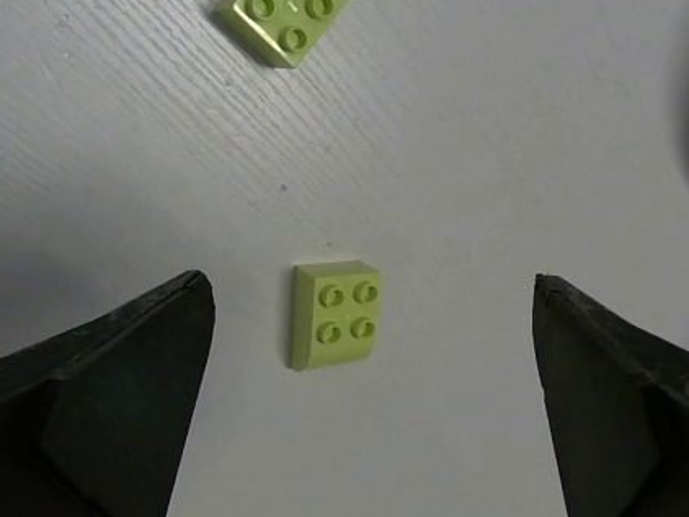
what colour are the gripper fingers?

Black

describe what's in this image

Two lime green toy bricks with studs lie on a pale grey surface, one between the open black gripper fingers and the other cut off at the top edge.

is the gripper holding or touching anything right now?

No, nothing

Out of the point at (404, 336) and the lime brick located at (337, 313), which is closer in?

the lime brick located at (337, 313)

